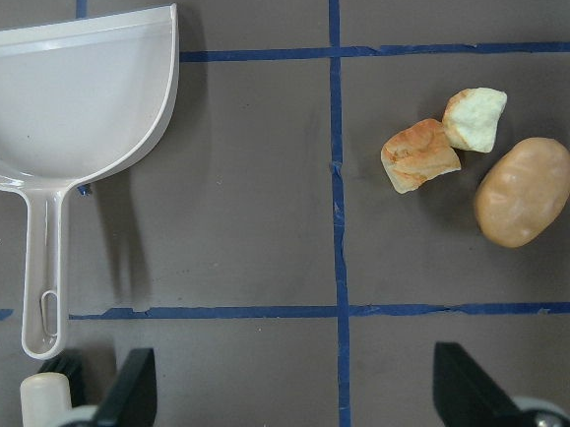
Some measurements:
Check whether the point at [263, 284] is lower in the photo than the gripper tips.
no

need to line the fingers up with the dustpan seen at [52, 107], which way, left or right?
left

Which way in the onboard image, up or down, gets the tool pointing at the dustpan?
up

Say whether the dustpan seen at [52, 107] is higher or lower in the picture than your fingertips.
higher

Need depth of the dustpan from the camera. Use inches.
approximately 16.8 inches

